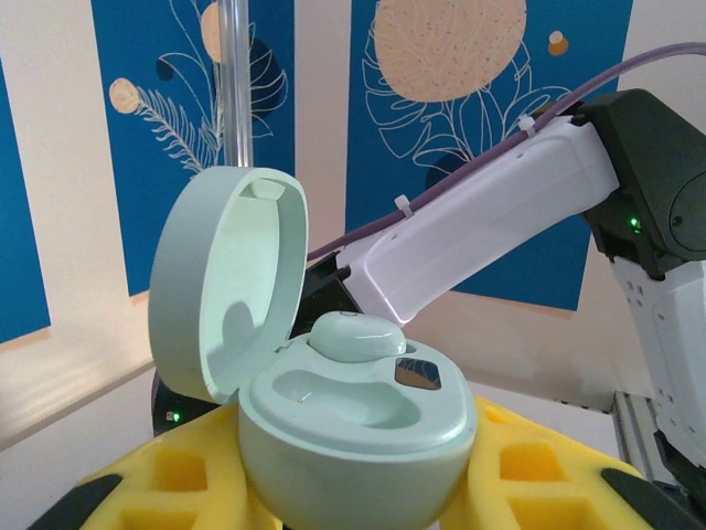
Is the seated mint earbud at (354,335) set back farther from the camera than the surface at (18,119)?
Answer:
No
Is the surface at (405,19) set back farther from the camera than the surface at (662,42)?
Answer:
Yes
Is the surface at (521,236) set back farther from the camera than the surface at (356,375)?
Answer:
Yes
Is the surface at (462,188) set back farther from the camera than the surface at (185,436)?
Answer:
Yes
From the surface at (662,42), how far is the seated mint earbud at (354,335)? In cm, please.
Answer:
My estimate is 70.9 cm.
Compute the norm of the vector from the surface at (185,436) to the surface at (18,119). In cm, please.
Answer:
Somewhere around 61.7 cm.
